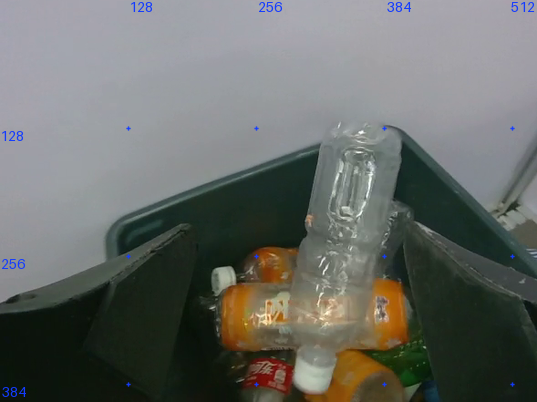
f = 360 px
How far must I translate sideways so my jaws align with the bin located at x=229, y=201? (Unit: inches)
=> left by 2.7 inches
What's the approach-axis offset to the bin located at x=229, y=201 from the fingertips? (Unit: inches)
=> 5.3 inches
